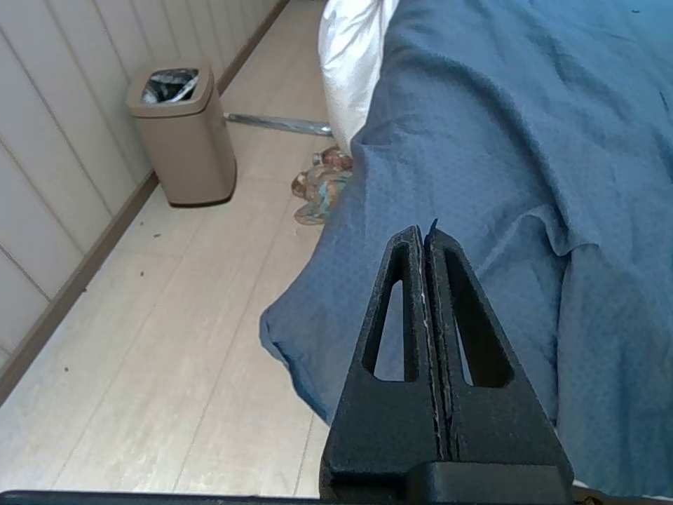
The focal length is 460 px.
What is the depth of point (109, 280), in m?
1.001
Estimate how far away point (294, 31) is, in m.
1.739
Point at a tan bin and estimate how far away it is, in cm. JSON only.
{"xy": [183, 132], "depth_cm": 99.5}
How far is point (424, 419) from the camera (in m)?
0.075
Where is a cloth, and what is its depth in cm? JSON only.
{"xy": [554, 137], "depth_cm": 36.0}
